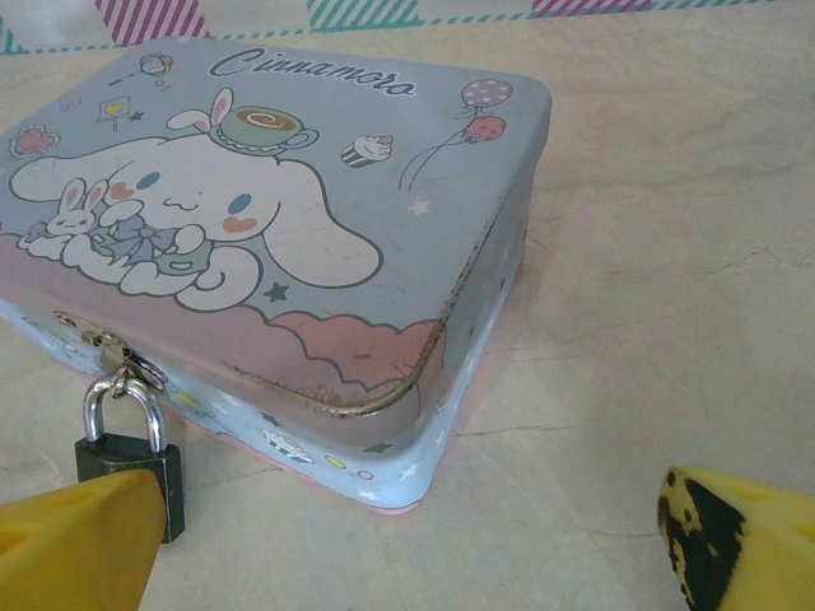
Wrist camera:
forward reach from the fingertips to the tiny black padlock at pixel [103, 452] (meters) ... 0.043
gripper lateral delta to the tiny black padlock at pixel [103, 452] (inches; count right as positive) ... -3.5
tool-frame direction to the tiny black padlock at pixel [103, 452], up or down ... down
